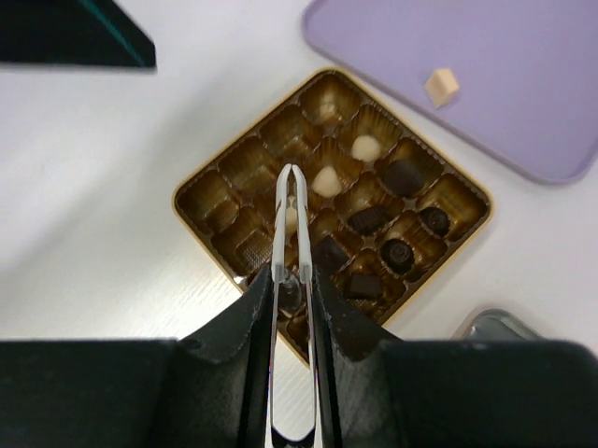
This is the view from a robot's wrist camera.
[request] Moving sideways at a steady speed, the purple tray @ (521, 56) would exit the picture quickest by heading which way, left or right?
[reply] Right.
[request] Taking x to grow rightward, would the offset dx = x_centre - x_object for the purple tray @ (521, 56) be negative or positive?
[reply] Negative.
